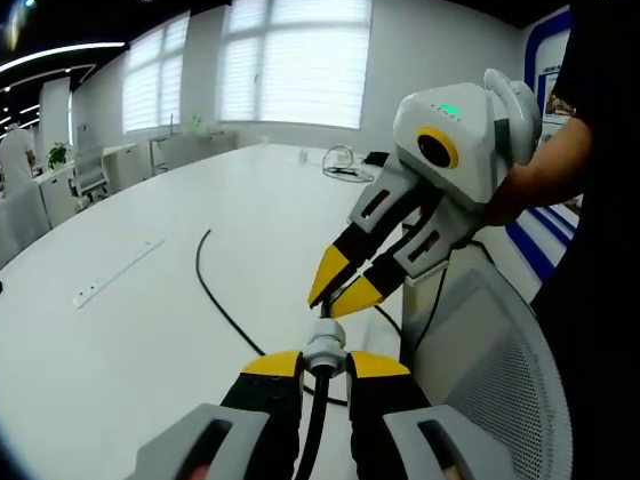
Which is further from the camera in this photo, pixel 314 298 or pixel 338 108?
pixel 338 108

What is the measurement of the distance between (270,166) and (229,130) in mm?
1903

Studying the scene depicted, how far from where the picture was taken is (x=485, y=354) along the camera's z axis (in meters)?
0.230

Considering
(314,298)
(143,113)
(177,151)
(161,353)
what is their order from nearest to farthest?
(314,298) < (161,353) < (177,151) < (143,113)

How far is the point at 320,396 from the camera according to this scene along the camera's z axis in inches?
3.68

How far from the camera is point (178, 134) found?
9.516 ft

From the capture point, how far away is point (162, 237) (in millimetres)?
550

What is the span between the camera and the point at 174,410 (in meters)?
0.205

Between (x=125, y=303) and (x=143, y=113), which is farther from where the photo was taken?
(x=143, y=113)

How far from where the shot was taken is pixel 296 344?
0.335m

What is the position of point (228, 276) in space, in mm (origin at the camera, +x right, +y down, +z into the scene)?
(-183, 71, 454)

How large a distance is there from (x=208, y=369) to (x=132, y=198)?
2.895 ft

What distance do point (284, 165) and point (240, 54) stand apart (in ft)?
7.121

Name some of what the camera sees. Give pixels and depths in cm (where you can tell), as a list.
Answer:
- gland (324, 344): 11.1 cm
- mesh chair (492, 378)

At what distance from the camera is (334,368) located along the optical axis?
0.105 m

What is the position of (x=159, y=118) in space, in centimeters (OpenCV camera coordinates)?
(-261.7, -199.1, 293.9)

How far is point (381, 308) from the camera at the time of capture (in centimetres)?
41.8

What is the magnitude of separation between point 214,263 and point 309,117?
2.328m
